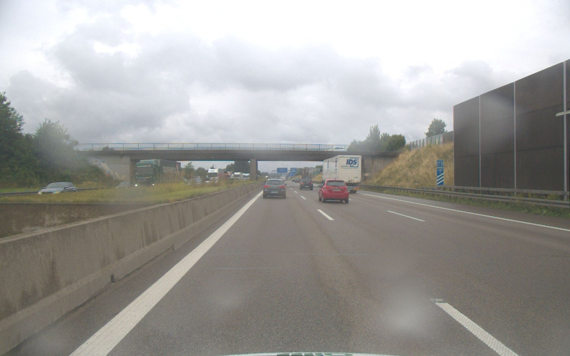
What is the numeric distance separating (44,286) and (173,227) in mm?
5594

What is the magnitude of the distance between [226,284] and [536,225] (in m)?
13.9

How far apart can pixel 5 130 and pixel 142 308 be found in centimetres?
7683

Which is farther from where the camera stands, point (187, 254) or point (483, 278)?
point (187, 254)

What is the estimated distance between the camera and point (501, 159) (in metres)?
30.5

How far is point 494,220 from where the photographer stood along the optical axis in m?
19.1

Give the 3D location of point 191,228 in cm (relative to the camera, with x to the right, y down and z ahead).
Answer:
(-248, 129, 1216)

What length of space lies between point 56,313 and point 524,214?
22.9 meters

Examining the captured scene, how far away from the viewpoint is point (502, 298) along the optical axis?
6439 mm

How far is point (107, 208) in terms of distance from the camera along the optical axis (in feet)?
33.8

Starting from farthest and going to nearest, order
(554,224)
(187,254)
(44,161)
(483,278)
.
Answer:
(44,161)
(554,224)
(187,254)
(483,278)

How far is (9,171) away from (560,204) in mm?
69621

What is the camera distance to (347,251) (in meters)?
10.5

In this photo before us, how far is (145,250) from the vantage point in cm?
804

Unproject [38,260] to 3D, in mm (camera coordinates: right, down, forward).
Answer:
(-2415, 785, 4600)

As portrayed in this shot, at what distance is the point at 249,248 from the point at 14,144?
74992 millimetres

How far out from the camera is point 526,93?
27.4 meters

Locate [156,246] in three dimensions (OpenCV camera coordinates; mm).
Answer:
(-2401, 1233, 8669)

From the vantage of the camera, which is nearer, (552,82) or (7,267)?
(7,267)

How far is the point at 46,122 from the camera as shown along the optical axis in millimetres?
76565

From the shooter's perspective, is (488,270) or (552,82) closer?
(488,270)

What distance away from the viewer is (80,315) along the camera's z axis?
522 cm

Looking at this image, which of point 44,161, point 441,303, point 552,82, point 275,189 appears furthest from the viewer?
point 44,161
